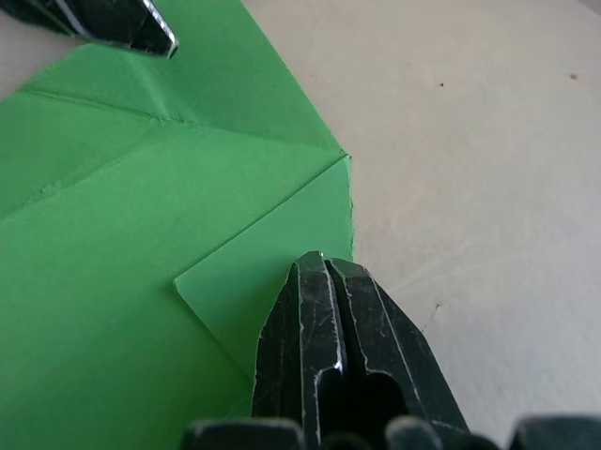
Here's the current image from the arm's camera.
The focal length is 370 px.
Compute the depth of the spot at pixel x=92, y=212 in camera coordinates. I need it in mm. 103 mm.
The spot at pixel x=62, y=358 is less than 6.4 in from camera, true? Yes.
